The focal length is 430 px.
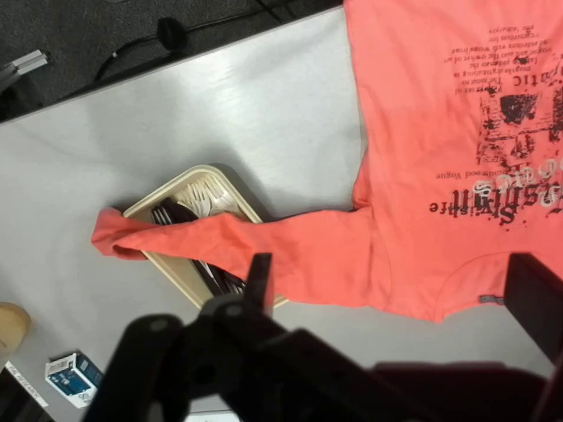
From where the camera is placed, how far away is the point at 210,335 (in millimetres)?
113

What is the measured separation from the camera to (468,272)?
603 mm

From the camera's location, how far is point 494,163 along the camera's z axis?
52.0 cm

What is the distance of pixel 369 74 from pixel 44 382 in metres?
0.745

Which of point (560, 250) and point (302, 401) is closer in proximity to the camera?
point (302, 401)

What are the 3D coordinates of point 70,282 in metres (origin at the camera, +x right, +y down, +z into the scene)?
(-0.311, 0.106, 0.654)

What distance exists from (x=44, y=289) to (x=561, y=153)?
73.8 cm

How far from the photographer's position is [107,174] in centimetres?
55.4

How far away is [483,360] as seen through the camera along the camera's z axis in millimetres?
691

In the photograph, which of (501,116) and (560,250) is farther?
(560,250)

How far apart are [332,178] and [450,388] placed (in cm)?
46.9

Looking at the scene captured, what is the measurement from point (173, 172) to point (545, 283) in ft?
1.566

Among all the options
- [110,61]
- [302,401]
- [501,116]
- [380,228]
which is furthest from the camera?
[110,61]

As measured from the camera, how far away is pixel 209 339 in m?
0.113

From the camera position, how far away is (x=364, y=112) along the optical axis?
0.500 m

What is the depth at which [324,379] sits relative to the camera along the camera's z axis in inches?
3.28

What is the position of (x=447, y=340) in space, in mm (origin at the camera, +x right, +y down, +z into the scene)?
(265, 208, 673)

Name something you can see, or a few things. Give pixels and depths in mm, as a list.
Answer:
- cream tray (179, 272): 587 mm
